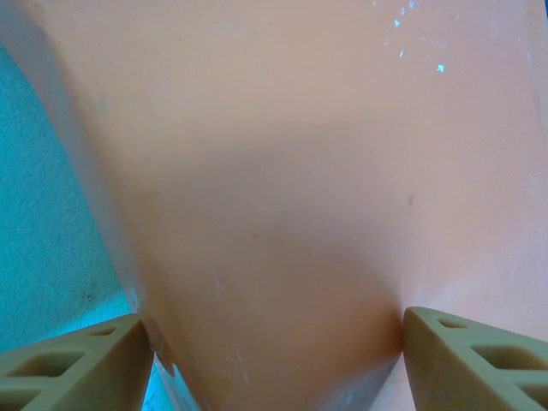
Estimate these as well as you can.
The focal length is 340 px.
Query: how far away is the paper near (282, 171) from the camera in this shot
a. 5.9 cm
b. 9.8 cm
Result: b. 9.8 cm
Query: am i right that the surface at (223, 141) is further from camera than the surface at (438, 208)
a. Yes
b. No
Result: b. No
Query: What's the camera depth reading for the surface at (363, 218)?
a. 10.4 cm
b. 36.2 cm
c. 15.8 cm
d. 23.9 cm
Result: a. 10.4 cm
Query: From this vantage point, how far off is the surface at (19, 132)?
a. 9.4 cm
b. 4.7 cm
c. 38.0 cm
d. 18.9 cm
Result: a. 9.4 cm
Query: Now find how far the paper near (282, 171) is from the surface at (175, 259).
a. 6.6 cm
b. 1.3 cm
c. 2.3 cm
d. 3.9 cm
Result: d. 3.9 cm
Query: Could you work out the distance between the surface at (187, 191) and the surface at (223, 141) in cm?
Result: 1.7 cm
